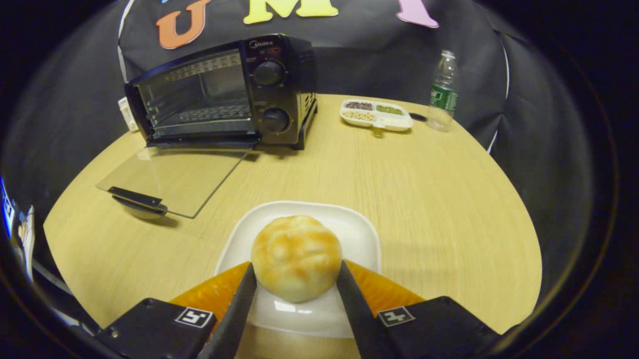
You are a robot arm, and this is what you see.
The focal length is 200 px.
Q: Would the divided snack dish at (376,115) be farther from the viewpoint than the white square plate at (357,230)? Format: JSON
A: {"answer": true}
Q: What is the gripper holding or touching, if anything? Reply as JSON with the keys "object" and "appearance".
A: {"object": "bun", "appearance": "round, pale yellow with golden-brown patches on top"}
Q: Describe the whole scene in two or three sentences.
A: A light wooden table holds a black toaster oven with its glass door folded down, a white divided dish of small foods and a clear plastic bottle with a green label. At the front, a gripper with orange parts has its fingers on either side of a round, browned bun above a white plate. Black fabric hangs behind the table, with colourful letters on it.
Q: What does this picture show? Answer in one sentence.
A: A two-fingered gripper is at a round golden bun over a white plate, on a wooden table with a black toaster oven standing open behind it.
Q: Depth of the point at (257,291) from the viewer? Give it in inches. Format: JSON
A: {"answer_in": 5.1}
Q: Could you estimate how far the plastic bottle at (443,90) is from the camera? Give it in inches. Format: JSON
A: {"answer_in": 12.2}
